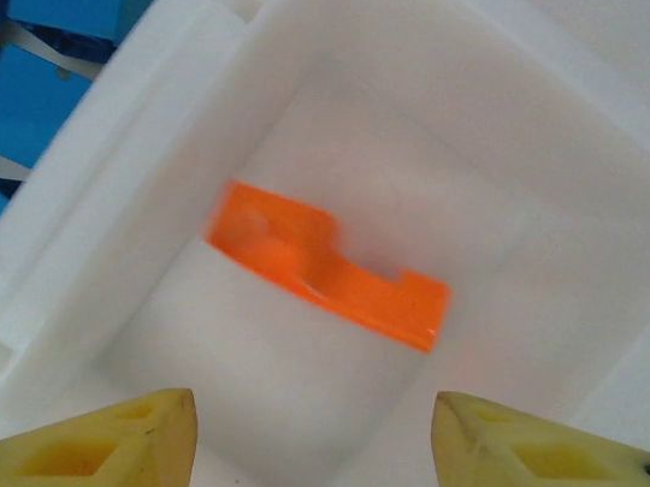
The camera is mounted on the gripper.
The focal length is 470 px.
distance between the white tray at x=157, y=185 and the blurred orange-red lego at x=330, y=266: 70 millimeters.
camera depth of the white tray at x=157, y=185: 99 millimeters.
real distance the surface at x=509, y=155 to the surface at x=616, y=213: 33 millimeters.
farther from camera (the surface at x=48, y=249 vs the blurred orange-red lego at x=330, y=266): The blurred orange-red lego at x=330, y=266.
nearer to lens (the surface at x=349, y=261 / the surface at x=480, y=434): The surface at x=480, y=434.
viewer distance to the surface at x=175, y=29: 93 millimeters.
